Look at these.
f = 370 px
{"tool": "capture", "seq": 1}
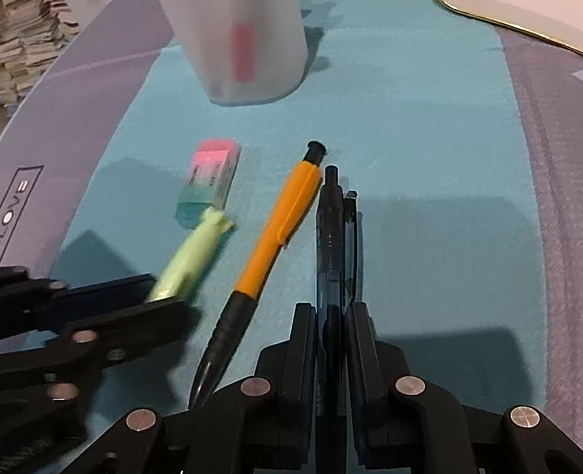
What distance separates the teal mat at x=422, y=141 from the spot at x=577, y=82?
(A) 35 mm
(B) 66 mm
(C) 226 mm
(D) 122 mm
(D)
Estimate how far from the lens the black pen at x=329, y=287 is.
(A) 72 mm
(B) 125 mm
(B)
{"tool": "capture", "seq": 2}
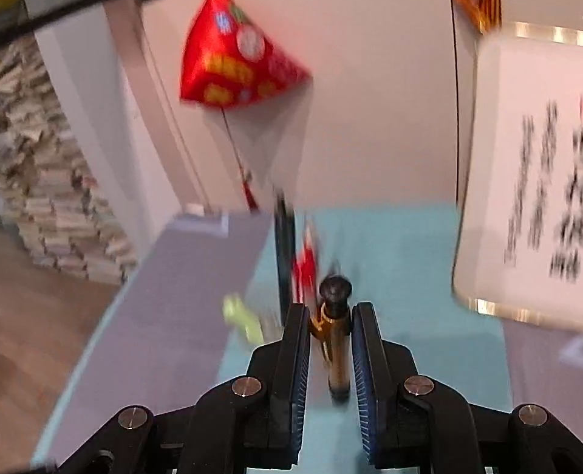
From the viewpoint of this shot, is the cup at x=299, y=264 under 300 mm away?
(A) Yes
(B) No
(A)
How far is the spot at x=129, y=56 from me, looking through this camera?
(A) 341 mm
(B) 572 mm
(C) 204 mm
(B)
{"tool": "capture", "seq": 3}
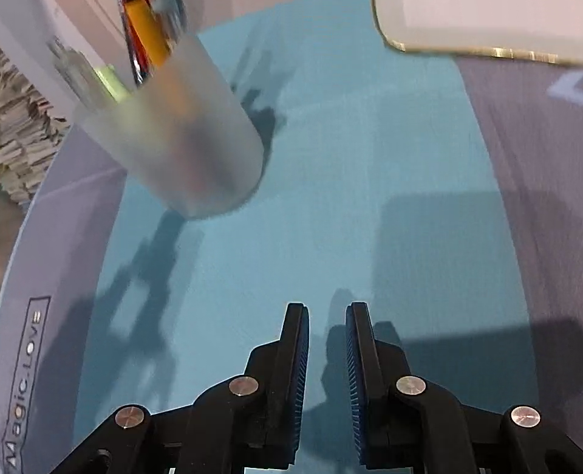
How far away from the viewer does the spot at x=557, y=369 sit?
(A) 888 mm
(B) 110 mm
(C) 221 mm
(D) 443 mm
(B)
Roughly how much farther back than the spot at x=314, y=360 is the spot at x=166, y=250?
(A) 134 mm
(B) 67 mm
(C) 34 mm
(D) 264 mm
(B)
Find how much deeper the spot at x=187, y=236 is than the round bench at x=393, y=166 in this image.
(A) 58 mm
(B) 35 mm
(B)
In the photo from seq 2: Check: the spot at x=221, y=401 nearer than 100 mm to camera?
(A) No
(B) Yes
(B)
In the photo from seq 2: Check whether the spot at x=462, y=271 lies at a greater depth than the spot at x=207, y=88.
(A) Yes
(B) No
(B)
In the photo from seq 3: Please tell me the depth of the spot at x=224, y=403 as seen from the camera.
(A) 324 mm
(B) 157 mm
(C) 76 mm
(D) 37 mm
(C)
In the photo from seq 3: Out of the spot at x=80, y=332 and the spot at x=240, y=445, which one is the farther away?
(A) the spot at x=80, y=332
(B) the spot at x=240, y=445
(A)
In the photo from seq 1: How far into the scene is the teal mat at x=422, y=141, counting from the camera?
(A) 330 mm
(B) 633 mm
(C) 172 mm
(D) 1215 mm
(C)
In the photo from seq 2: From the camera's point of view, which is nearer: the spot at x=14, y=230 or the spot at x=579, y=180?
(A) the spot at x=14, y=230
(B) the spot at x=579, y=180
(B)
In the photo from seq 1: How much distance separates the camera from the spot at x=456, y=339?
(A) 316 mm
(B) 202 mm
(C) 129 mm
(C)
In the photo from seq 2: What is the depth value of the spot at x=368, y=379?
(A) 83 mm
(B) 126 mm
(A)
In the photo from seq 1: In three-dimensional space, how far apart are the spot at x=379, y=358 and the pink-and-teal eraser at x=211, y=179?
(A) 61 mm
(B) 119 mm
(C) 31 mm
(B)
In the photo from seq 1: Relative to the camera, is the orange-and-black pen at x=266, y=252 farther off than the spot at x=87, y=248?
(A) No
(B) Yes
(A)
